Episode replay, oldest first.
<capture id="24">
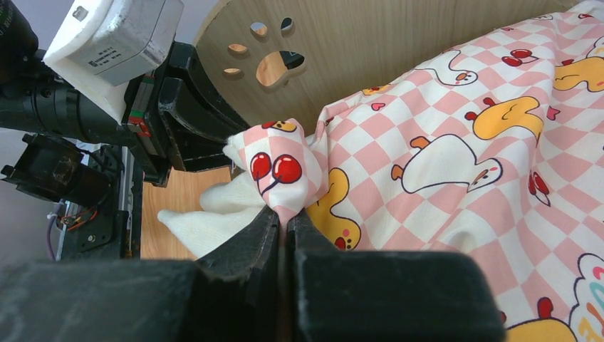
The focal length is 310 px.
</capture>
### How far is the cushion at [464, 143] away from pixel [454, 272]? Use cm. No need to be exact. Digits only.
15

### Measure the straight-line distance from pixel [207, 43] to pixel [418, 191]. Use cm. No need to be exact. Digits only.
19

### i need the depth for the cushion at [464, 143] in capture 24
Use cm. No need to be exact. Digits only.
16

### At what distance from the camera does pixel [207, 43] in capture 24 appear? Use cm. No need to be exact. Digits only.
24

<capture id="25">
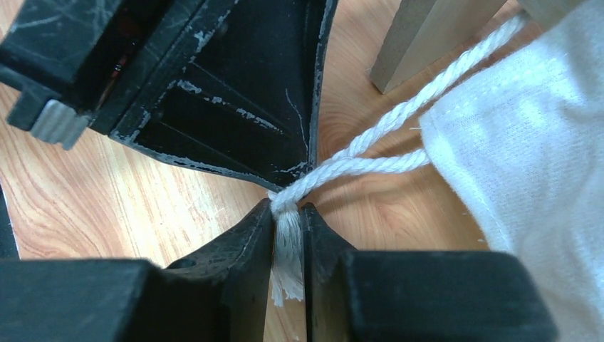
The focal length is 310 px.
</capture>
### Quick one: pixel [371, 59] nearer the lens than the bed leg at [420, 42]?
No.

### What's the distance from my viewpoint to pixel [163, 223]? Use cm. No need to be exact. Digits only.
15

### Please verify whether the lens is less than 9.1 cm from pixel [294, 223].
No.

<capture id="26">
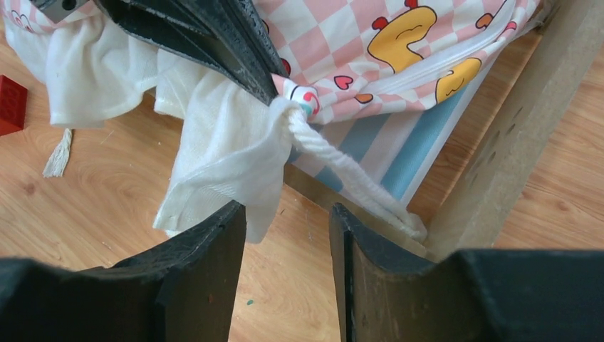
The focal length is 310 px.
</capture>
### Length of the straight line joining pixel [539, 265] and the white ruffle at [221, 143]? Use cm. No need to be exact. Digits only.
13

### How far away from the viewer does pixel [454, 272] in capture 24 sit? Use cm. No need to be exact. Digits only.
3

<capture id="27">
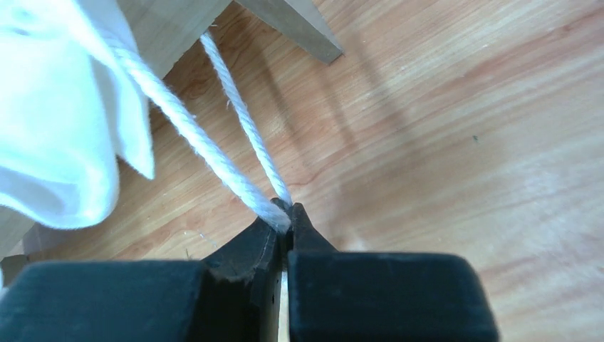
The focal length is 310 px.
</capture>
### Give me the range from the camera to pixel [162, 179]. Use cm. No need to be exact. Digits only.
27

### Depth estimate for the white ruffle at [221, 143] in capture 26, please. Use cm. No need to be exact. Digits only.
14

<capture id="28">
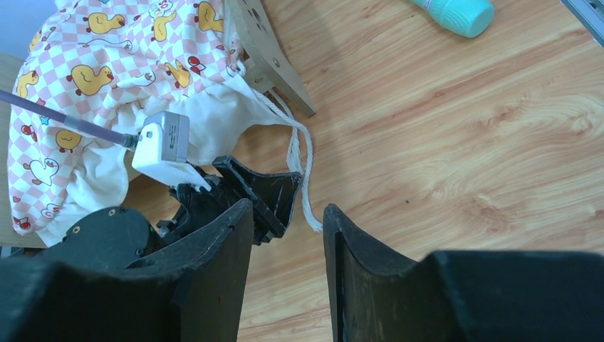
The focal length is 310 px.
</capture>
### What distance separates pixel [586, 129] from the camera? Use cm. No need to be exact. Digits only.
28

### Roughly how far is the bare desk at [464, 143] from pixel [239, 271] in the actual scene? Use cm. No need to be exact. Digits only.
30

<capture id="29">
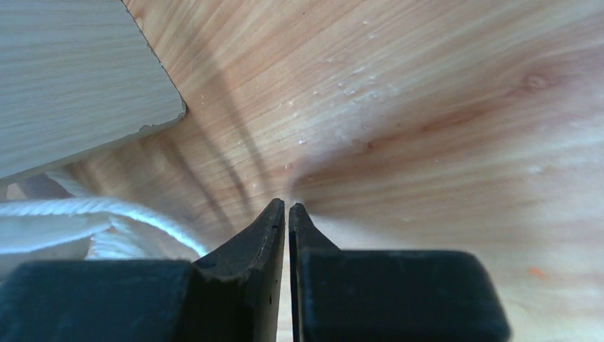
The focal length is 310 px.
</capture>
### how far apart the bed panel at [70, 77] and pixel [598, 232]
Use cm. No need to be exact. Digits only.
20

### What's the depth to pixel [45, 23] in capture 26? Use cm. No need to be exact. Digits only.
23

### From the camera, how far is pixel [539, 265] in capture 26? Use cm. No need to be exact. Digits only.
3

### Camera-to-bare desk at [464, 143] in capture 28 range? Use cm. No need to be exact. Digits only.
33

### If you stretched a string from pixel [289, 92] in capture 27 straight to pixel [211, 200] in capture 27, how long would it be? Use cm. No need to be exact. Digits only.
11

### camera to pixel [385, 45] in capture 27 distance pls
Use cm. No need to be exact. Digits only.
18

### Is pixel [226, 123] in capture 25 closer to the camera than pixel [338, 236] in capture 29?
Yes.

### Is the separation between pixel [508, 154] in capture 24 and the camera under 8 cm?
No.

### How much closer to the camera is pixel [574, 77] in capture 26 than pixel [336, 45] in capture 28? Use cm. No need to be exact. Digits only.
29

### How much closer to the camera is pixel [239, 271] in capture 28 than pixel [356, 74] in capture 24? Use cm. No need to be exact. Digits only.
19

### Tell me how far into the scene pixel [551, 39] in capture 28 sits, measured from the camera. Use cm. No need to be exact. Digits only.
32

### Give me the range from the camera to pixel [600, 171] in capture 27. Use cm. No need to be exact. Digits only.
13

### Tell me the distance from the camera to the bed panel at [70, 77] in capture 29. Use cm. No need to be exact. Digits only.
13

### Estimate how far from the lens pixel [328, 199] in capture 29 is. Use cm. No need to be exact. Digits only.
14

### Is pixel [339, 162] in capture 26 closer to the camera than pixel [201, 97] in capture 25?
No.

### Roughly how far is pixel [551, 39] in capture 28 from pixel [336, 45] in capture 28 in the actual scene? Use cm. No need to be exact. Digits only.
25

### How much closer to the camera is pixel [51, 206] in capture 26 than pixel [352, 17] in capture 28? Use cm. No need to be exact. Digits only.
10

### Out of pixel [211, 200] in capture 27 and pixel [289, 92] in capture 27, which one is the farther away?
pixel [211, 200] in capture 27

